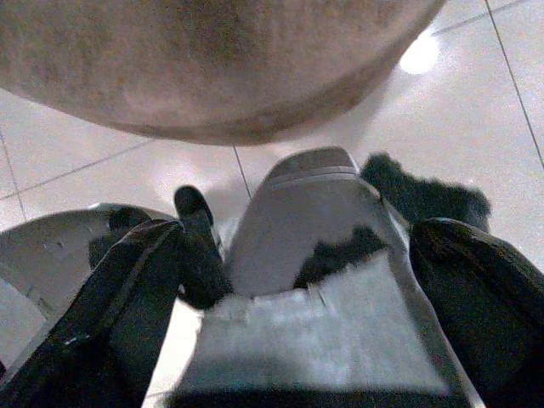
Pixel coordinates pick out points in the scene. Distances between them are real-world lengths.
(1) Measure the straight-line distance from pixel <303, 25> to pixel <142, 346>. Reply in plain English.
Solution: The vector from pixel <303, 25> to pixel <142, 346> has a length of 13.3 in.
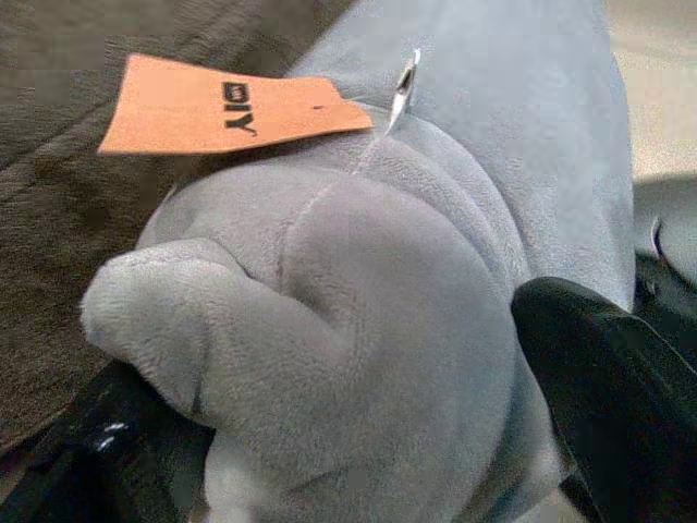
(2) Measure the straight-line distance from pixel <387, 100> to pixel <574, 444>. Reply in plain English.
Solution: The vector from pixel <387, 100> to pixel <574, 444> has a length of 3.7 in.
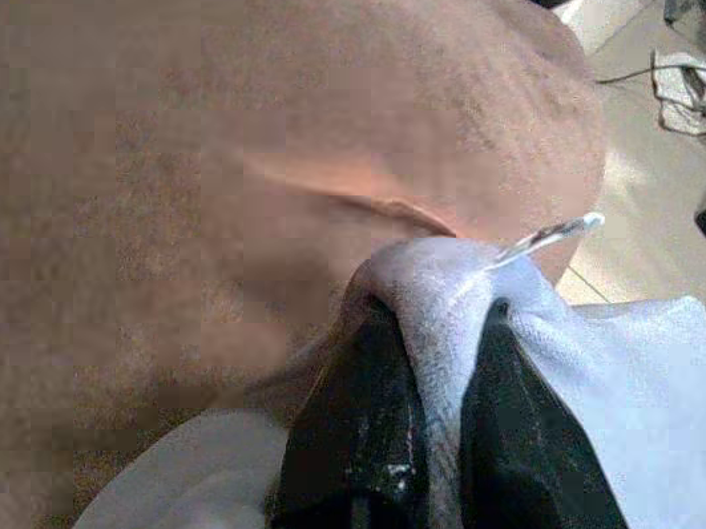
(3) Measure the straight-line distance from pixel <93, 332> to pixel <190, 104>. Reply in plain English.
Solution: The vector from pixel <93, 332> to pixel <190, 104> has a length of 3.3 in.
